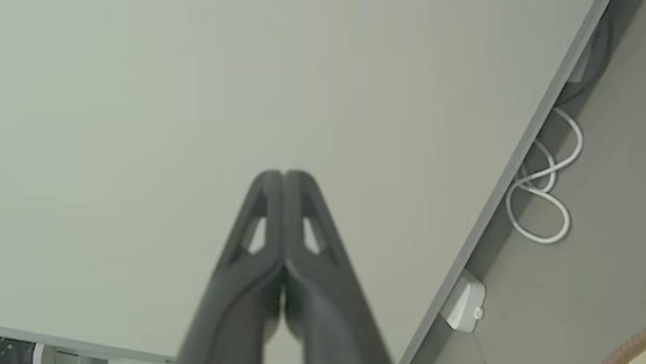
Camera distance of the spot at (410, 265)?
35.1 inches
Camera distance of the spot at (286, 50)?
26.5 inches
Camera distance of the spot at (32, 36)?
24.8 inches
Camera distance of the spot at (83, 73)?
26.0 inches
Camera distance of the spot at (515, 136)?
30.5 inches
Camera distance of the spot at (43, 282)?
33.1 inches
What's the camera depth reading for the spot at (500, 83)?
28.7 inches
